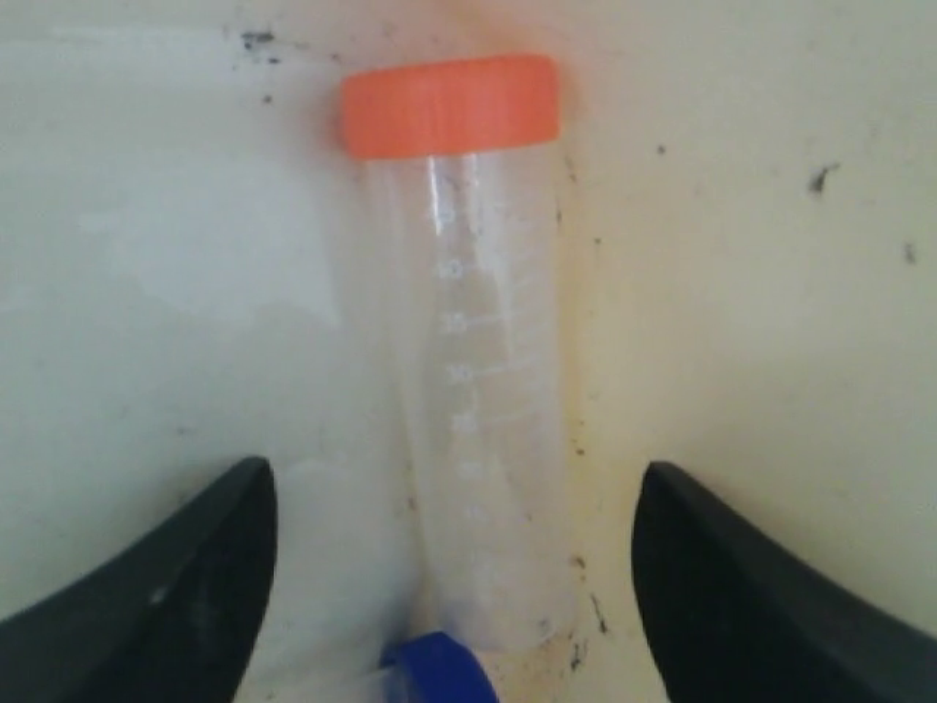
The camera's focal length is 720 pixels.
[request] Lining up with the orange-capped tube near <454, 139> — what's the left/right and up/down move for the gripper?
[reply] 0.001 m left and 0.060 m up in the end effector's frame.
